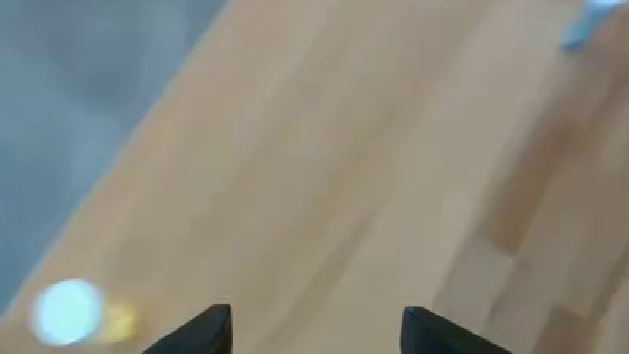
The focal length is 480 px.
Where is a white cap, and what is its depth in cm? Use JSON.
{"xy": [69, 303], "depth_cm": 19.8}
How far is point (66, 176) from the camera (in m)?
1.299
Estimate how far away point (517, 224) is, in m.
0.414
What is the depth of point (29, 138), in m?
1.334
